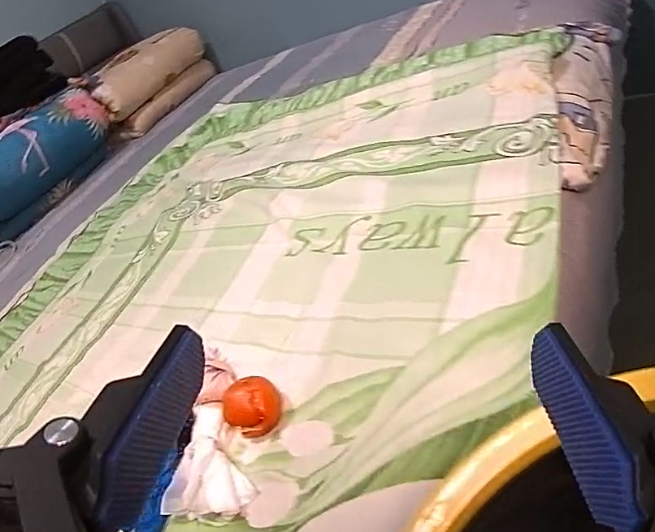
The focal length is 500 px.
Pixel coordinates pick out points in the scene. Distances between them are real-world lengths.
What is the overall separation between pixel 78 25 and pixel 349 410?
2586 mm

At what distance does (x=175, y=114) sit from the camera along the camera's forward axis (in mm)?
1899

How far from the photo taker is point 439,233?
53.5 centimetres

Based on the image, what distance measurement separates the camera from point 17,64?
5.001 feet

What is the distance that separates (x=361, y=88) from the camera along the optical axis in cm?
96.7

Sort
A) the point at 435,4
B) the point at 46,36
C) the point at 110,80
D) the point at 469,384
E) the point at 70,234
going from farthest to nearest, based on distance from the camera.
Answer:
the point at 46,36
the point at 110,80
the point at 435,4
the point at 70,234
the point at 469,384

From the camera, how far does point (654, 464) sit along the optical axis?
0.255 ft

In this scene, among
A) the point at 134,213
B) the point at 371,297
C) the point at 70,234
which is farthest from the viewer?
the point at 70,234

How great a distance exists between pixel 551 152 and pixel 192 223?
615mm

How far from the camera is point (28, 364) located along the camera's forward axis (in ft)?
2.50

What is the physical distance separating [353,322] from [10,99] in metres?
1.71

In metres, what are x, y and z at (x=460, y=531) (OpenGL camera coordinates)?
(0.068, -0.147, -0.238)

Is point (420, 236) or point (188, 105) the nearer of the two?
point (420, 236)

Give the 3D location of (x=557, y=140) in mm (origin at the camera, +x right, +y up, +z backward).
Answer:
(282, 148, -552)

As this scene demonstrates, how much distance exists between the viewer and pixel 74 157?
1647mm

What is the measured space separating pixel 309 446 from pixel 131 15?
2.63m

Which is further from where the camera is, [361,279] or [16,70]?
[16,70]

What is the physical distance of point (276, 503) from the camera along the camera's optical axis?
1.214 ft

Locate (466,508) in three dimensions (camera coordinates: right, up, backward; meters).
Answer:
(0.071, -0.133, -0.240)

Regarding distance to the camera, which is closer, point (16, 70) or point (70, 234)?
point (70, 234)

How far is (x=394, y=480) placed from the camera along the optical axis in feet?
1.12

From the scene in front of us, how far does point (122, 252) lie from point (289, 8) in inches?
54.31

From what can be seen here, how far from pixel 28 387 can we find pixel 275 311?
476 mm
